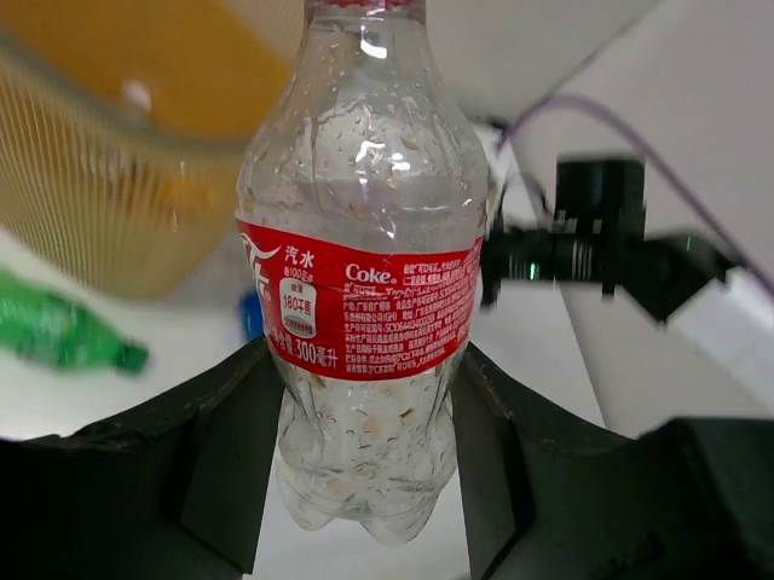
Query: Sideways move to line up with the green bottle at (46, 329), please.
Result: left 27.2 centimeters
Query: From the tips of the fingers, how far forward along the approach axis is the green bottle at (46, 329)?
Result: 13.6 centimeters
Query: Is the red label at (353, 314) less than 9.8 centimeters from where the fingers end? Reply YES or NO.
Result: YES
